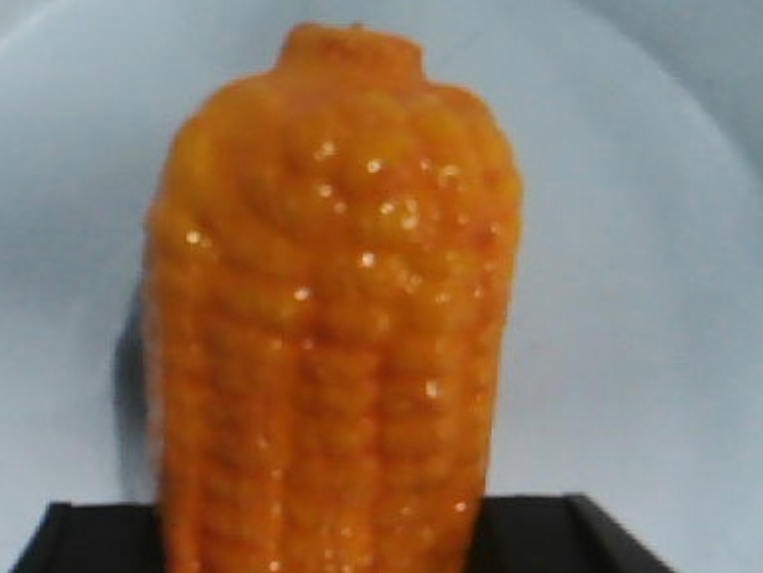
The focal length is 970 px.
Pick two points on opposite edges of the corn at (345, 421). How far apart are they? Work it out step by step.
Actual size ~ 3.7 cm
Edges: (154, 412), (488, 428)
Size in pixels = sqrt((488 - 154)**2 + (428 - 412)**2) = 334 px
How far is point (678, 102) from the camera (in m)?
0.15
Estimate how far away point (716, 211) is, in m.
0.15
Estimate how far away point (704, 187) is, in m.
0.15
